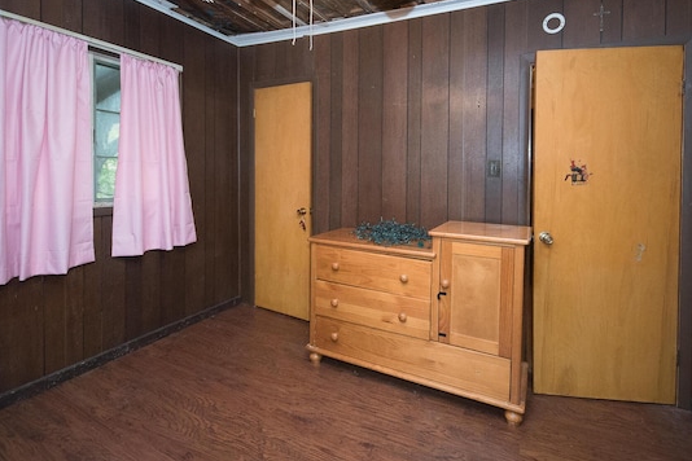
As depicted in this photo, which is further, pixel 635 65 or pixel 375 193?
pixel 375 193

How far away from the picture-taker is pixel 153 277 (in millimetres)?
2798

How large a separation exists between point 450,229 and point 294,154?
1.65m

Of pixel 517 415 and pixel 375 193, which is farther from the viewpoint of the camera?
pixel 375 193

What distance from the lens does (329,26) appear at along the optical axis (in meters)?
2.91

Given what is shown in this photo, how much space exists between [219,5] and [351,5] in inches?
37.9

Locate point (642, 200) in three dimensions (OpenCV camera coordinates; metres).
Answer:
(1.63, -0.17, 2.00)

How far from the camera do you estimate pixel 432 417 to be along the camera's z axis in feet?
6.52

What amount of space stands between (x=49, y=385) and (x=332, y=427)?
5.58 feet

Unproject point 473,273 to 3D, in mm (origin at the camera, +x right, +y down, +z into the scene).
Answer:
(688, 230, 1983)

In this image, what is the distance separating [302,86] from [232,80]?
74 cm

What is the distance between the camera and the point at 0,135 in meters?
1.86

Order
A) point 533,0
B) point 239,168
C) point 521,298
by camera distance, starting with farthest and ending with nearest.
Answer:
1. point 239,168
2. point 533,0
3. point 521,298

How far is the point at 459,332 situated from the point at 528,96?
60.6 inches

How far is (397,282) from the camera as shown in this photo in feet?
7.19

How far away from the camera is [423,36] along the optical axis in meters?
2.58

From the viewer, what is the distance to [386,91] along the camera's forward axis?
2766 mm

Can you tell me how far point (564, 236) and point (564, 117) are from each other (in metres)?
0.68

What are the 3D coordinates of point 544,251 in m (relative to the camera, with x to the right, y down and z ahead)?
(1.16, 0.12, 2.14)

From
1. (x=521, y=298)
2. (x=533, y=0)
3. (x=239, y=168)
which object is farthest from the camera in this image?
(x=239, y=168)

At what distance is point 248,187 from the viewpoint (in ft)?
11.5

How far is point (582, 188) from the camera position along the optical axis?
6.76ft
